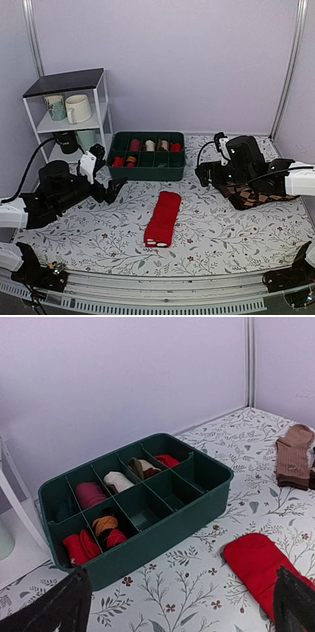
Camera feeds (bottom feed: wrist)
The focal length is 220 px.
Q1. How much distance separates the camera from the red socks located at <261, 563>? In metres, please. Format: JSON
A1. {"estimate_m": 0.297}

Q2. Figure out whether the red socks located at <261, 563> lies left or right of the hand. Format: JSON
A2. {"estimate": "right"}

